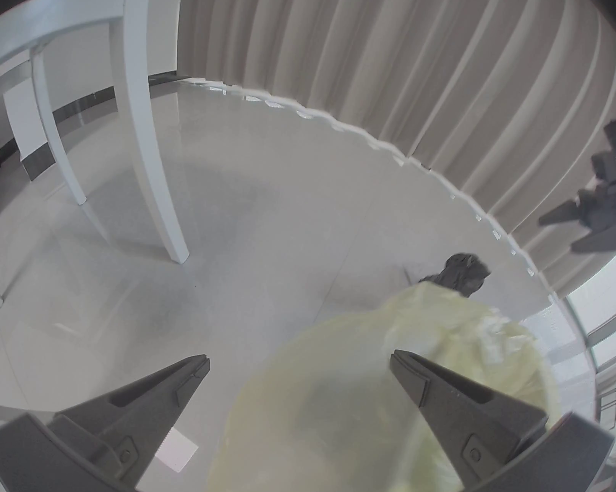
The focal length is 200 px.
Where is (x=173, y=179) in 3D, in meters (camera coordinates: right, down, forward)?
(-0.351, -0.183, 0.442)

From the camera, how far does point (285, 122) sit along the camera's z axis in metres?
0.873

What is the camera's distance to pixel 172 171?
45.9 cm

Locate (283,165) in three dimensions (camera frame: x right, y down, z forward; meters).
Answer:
(-0.075, -0.257, 0.605)

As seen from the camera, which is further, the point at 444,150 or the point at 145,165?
the point at 444,150

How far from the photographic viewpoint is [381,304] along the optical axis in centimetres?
39.9

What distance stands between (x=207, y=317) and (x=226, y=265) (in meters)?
0.102

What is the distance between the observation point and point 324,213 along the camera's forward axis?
50.8cm

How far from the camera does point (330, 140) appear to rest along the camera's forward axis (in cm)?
86.0

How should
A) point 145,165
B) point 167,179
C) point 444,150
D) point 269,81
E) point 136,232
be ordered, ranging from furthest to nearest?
1. point 269,81
2. point 444,150
3. point 167,179
4. point 136,232
5. point 145,165

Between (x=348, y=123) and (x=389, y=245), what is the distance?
879 mm

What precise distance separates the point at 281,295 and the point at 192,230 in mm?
227

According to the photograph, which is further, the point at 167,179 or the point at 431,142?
the point at 431,142

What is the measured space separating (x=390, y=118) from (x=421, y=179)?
0.359m

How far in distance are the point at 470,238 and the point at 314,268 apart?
76.2 centimetres

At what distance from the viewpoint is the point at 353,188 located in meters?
0.629

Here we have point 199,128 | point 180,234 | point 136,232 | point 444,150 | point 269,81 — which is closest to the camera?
point 180,234

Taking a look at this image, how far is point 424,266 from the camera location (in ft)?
1.650

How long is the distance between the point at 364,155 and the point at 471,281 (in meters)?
0.739

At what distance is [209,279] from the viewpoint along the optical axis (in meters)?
0.315

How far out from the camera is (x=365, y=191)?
2.110ft

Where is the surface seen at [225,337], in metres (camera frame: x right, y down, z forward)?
(-0.125, 0.139, 0.267)

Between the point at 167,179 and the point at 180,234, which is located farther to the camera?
the point at 167,179
